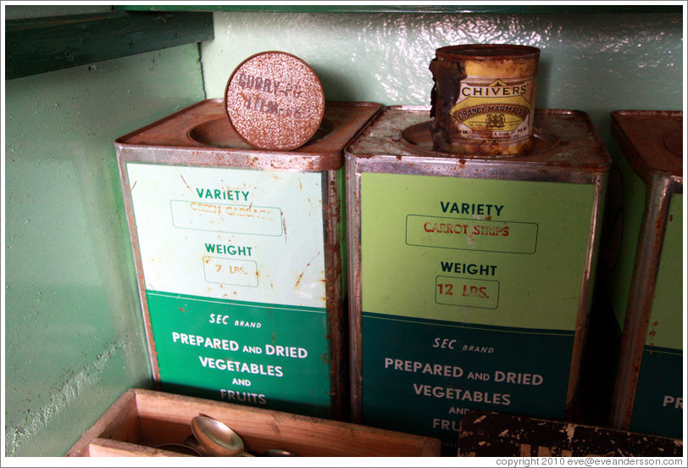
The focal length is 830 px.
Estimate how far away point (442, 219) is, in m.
0.688
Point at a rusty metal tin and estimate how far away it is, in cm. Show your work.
Position in the image: (470, 271)
Opposite edges: (432, 434), (536, 111)
Apparent size = sqrt((536 - 432)^2 + (434 - 111)^2) = 339 px
Physical size: about 29.1 cm
Depth = focal length * physical size / apparent size = 830 * 29.1 / 339 = 71.2 cm
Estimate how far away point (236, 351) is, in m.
0.794
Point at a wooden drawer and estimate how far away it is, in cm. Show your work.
Position in the image: (246, 421)
Opposite edges: (94, 424), (437, 442)
Apparent size = sqrt((437 - 94)^2 + (442 - 424)^2) = 343 px
Physical size: about 32.0 cm
Depth = focal length * physical size / apparent size = 830 * 32.0 / 343 = 77.4 cm
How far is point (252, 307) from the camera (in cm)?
77.0
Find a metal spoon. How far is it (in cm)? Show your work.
Position in the image: (217, 437)
Opposite edges: (191, 420), (252, 455)
Apparent size = sqrt((252 - 191)^2 + (455 - 420)^2) = 70 px
Physical size: about 6.5 cm
Depth = focal length * physical size / apparent size = 830 * 6.5 / 70 = 77.1 cm
